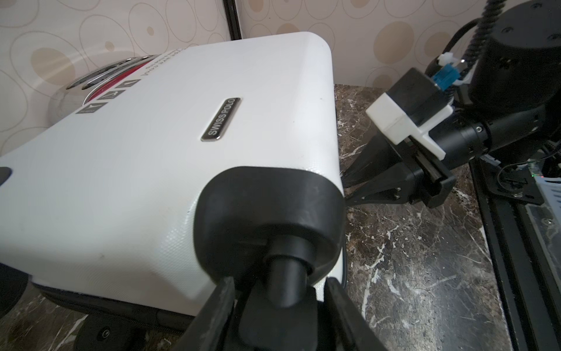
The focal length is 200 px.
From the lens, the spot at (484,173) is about 14.0 inches away.
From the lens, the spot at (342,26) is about 24.0 inches away.
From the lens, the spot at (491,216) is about 12.5 inches away.
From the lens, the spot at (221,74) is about 8.4 inches away.
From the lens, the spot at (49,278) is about 5.0 inches away.
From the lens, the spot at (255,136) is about 5.2 inches away.
